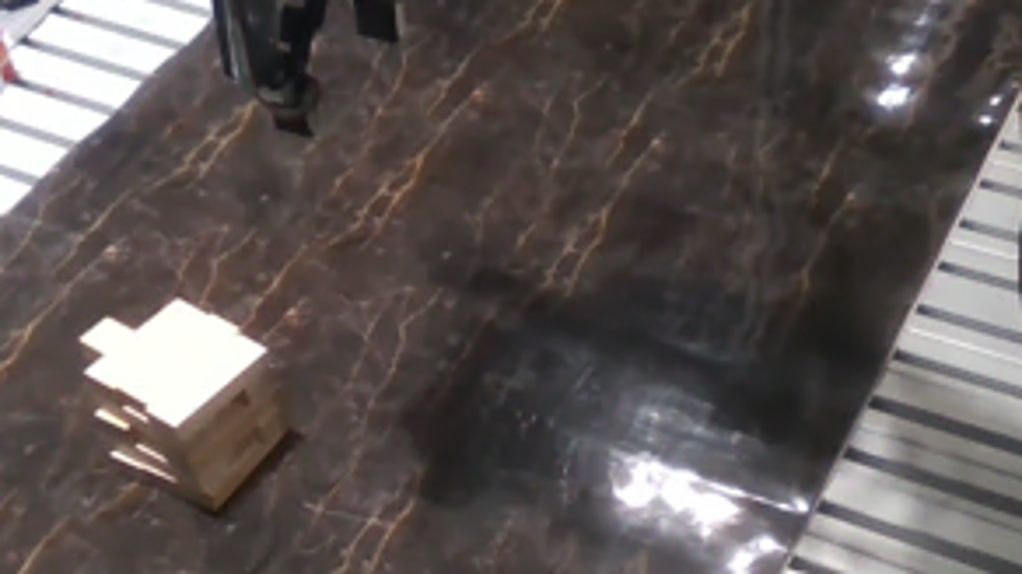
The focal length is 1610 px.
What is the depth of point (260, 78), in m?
0.752
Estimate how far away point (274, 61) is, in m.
0.754
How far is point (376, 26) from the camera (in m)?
0.858
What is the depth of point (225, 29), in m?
0.743
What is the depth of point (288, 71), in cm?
76.8
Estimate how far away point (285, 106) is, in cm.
78.5
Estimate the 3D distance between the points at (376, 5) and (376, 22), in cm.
1.1
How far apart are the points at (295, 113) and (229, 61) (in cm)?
5.1
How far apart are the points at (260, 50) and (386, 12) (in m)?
0.124
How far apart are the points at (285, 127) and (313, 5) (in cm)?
6.7
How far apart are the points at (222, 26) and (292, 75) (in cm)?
4.3
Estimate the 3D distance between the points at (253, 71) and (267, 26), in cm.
2.5
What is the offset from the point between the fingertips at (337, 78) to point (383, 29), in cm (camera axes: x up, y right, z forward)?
3.0, 2.1, 2.1
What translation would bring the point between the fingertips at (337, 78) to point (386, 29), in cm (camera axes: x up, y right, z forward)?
3.0, 2.3, 2.0
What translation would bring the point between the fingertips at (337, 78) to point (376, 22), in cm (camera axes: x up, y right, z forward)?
3.4, 1.8, 2.0
